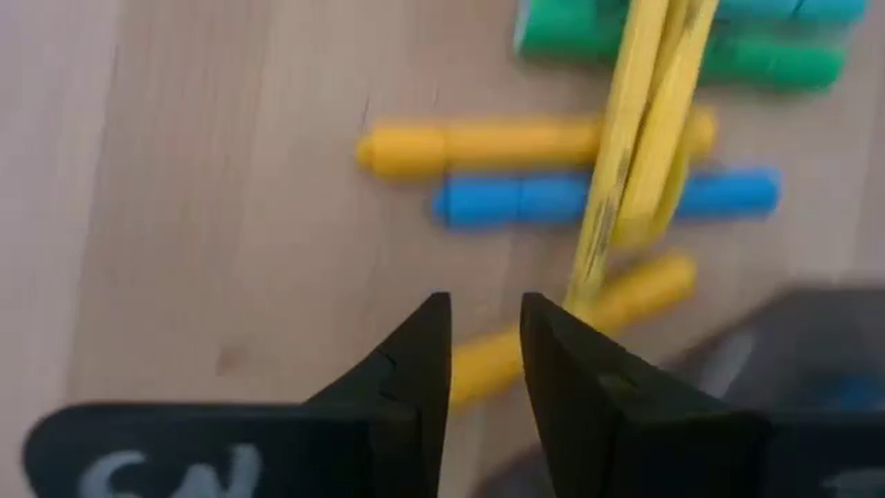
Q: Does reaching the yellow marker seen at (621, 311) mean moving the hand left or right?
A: right
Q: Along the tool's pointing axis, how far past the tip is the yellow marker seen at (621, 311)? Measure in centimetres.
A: 4.2
